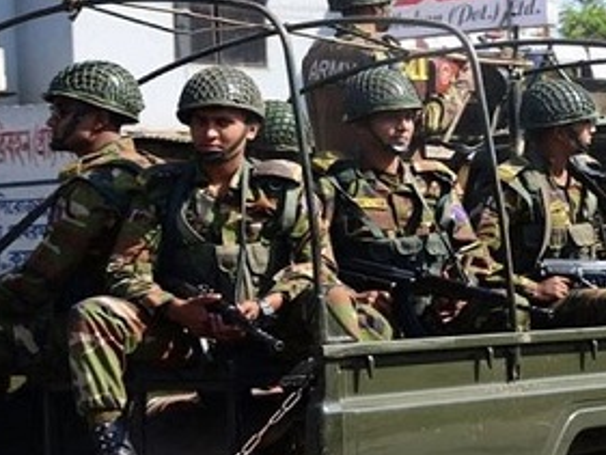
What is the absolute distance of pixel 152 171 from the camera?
16.2ft

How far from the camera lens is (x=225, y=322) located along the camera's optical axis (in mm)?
4416

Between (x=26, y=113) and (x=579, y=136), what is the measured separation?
9442 millimetres

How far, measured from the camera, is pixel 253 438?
4.23 m

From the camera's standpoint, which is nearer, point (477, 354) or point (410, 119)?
point (477, 354)

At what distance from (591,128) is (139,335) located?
204cm

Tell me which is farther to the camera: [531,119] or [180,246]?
[531,119]

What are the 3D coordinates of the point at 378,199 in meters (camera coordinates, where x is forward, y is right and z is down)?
(5.14, 0.24, -0.09)

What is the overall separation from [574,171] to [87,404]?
2.22 metres

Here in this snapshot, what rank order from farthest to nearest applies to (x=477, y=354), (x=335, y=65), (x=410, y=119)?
(x=335, y=65) > (x=410, y=119) > (x=477, y=354)

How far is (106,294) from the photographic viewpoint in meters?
4.72

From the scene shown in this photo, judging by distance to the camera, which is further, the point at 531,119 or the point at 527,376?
the point at 531,119

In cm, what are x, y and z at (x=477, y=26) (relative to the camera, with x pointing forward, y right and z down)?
(1866, 201, -231)

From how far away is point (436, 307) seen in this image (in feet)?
17.2

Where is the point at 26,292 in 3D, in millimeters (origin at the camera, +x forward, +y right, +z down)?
(4977, -828, 195)

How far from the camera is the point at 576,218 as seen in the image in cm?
571

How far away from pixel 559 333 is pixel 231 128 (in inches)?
43.9

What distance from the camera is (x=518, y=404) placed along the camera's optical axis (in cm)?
443

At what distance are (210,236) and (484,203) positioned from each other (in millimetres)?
1087

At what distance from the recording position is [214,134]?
4723 millimetres

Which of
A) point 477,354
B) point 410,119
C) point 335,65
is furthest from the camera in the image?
point 335,65

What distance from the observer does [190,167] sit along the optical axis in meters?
4.83

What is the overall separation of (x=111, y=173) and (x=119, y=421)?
34.9 inches
